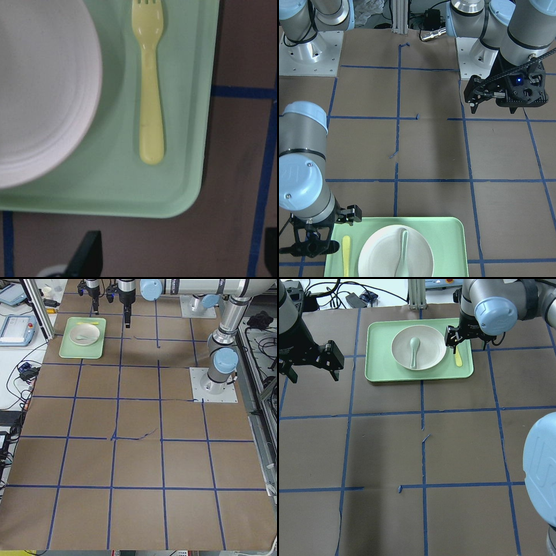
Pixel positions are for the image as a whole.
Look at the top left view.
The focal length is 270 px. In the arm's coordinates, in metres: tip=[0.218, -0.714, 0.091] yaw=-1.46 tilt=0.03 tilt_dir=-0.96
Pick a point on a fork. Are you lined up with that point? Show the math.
Fork: at (150, 86)
Going straight down, the gripper lands at: (172, 193)
Offset right in the picture ≈ -0.018 m
Offset up in the picture ≈ 0.097 m
Picture right, in the arm's axes = (cos(yaw), sin(yaw)) = (cos(-1.46), sin(-1.46)) = (0.111, -0.994)
Picture up, in the arm's axes = (-sin(yaw), cos(yaw)) = (0.994, 0.111)
Move = offset right × picture right + offset up × picture up = -0.018 × (0.111, -0.994) + 0.097 × (0.994, 0.111) = (0.094, 0.029) m
Target = tip + move = (0.218, -0.714) + (0.094, 0.029) = (0.312, -0.685) m
Distance to move = √(0.094² + 0.029²) = 0.098 m
Lined up (within 0.02 m)? 0.098 ≥ 0.02, so no
